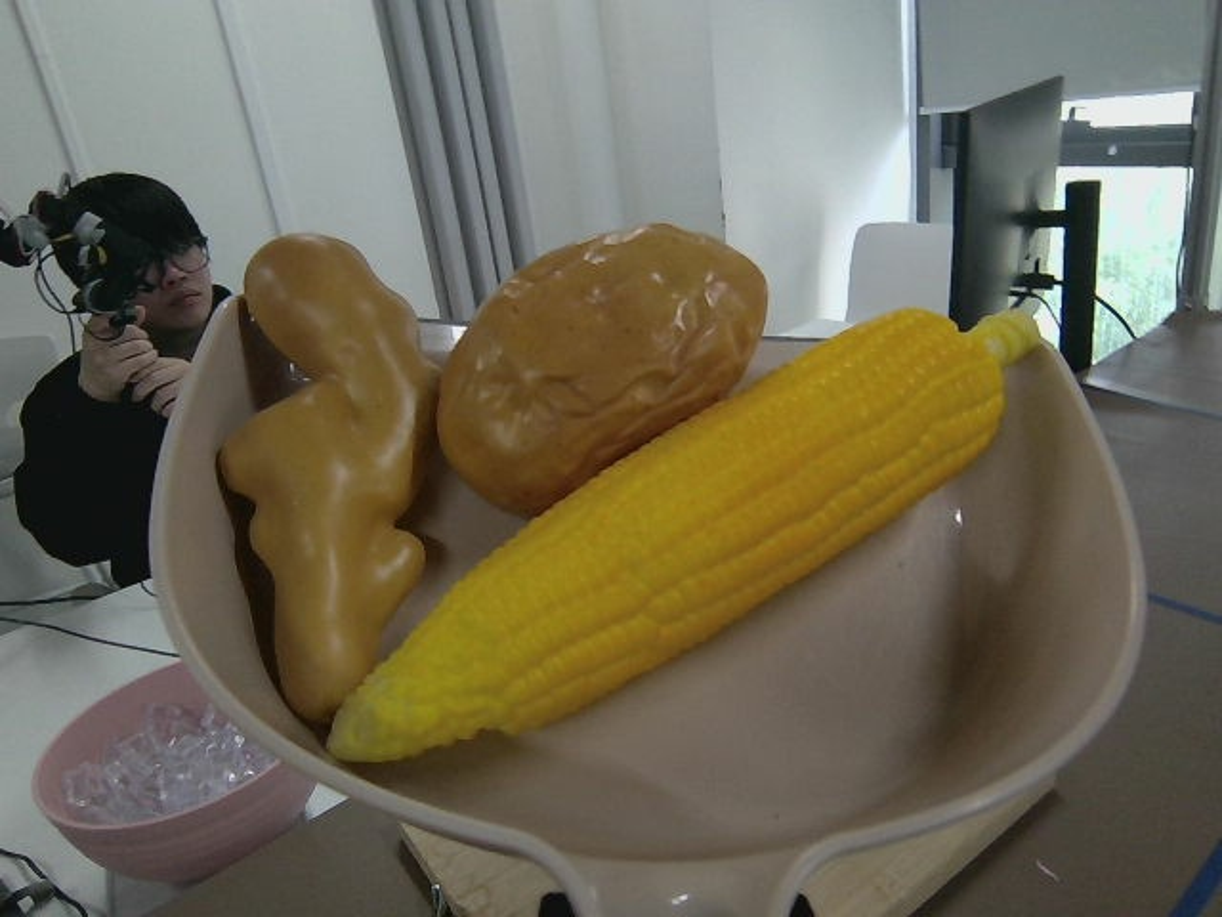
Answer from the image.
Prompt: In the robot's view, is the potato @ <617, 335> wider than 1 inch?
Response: yes

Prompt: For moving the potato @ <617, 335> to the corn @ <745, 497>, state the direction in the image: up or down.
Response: down

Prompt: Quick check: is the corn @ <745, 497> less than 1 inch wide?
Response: no

